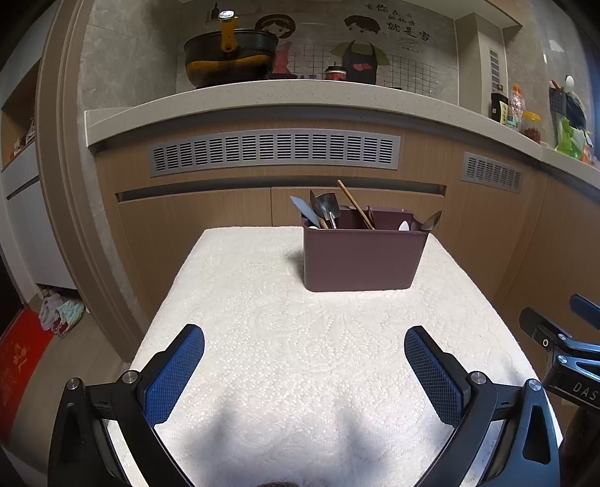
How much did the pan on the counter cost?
The photo doesn't show what the pan cost, so I can't tell.
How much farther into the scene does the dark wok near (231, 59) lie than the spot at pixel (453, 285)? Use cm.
14.0cm
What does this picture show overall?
It shows a kitchen seen past two dark gripper jaws, with a purple-brown bin of utensils on a table covered in white cloth and a counter behind it.
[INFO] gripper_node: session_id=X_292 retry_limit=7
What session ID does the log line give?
The session ID is X_292.
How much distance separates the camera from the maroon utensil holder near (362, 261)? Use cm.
32.6cm
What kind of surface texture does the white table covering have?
It has a raised, embossed-looking pattern.
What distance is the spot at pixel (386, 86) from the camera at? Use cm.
85.7cm
